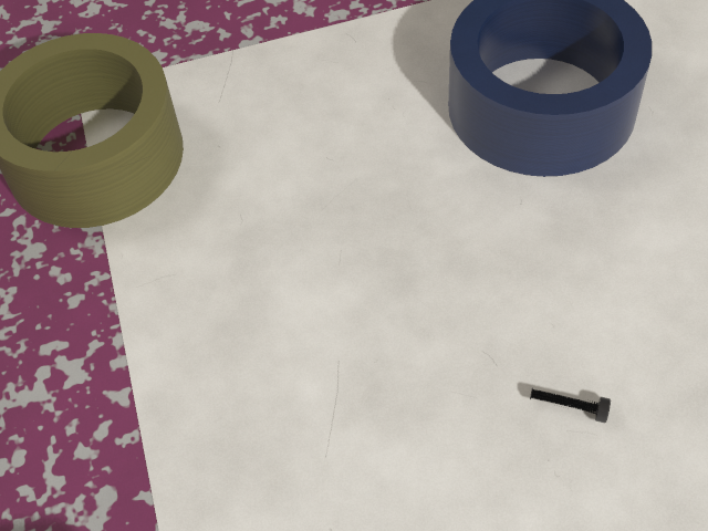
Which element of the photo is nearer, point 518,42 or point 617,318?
point 617,318

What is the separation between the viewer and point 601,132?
1.755ft

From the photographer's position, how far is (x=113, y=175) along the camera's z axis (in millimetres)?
527

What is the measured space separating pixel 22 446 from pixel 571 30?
37.0 cm

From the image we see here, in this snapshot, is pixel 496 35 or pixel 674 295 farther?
pixel 496 35

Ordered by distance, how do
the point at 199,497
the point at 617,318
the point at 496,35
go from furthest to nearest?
the point at 496,35 > the point at 617,318 > the point at 199,497

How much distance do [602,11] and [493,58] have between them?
6.6 centimetres

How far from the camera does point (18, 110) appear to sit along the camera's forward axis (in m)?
0.562

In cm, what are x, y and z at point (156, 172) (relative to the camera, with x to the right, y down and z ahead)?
(-10.7, -5.1, 55.0)

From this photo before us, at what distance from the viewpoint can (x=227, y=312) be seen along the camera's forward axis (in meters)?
0.516

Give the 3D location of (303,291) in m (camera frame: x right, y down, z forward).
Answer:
(-0.026, 0.013, 0.521)

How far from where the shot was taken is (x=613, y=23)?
21.84 inches

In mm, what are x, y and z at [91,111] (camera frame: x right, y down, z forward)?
(-156, -92, 603)

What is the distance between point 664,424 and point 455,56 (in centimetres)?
21.5

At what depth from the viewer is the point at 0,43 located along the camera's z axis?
64.3 cm

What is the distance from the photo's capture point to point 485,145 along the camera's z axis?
0.555 metres

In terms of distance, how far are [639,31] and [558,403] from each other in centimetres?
20.9

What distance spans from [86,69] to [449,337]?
259 mm

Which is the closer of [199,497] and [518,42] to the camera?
[199,497]

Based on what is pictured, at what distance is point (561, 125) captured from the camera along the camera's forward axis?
0.523 metres

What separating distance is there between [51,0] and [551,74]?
12.84 inches

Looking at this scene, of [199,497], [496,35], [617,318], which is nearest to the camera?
[199,497]

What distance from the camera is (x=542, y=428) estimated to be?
1.546 feet
